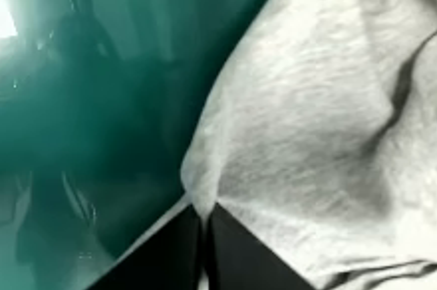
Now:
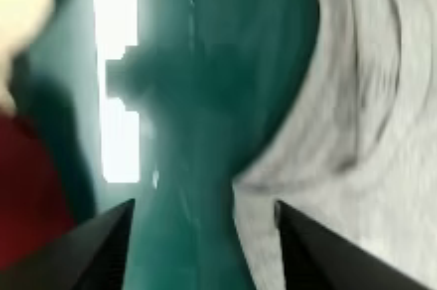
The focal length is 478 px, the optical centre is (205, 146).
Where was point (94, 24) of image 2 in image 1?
out of view
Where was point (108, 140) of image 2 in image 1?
out of view
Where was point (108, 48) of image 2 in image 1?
out of view
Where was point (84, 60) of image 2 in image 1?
out of view
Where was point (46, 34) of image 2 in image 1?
out of view
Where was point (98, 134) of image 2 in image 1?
out of view
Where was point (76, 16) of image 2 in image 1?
out of view
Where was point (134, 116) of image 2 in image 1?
out of view
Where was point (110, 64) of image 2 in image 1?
out of view
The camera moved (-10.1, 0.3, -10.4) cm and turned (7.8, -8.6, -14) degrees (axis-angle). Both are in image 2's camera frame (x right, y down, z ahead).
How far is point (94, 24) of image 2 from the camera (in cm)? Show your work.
Match in image 1: out of view, so can't triangulate
Depth ≈ 27.0 cm
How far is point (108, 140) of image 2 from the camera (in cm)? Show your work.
Match in image 1: out of view, so can't triangulate
Depth ≈ 28.9 cm
